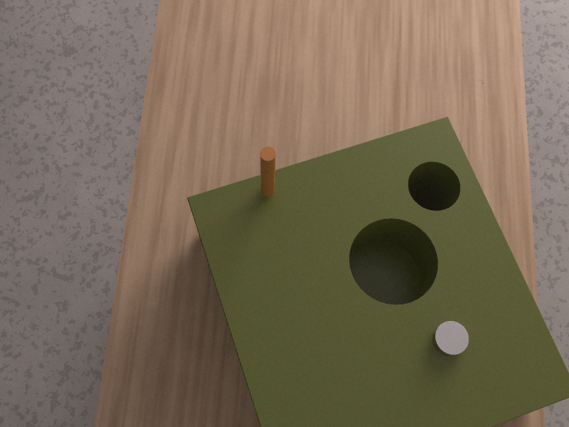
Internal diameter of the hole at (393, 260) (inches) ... 2.1
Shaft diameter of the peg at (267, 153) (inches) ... 0.3
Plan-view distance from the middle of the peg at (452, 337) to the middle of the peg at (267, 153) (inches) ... 5.4
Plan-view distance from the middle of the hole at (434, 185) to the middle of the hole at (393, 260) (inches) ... 2.2
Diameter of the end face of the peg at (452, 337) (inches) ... 0.7
